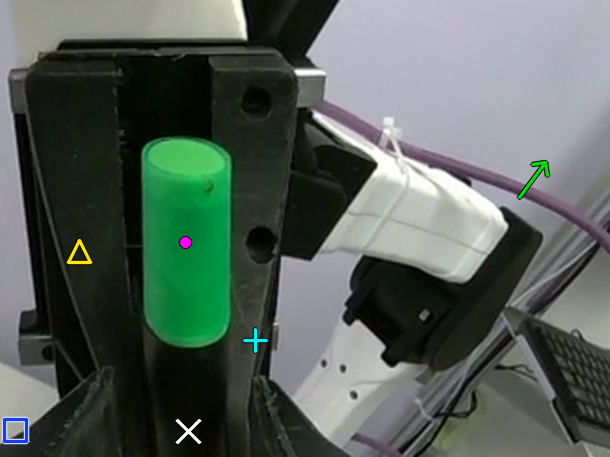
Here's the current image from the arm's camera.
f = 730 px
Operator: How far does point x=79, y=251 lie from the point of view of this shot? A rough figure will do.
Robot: I'd estimate 16 cm.
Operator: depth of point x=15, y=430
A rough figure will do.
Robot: 72 cm from the camera.
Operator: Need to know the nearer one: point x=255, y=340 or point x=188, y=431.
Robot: Point x=188, y=431 is nearer the lens.
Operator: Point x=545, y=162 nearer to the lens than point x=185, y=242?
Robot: no
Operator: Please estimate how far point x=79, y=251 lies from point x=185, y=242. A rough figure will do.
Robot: I get 5 cm.
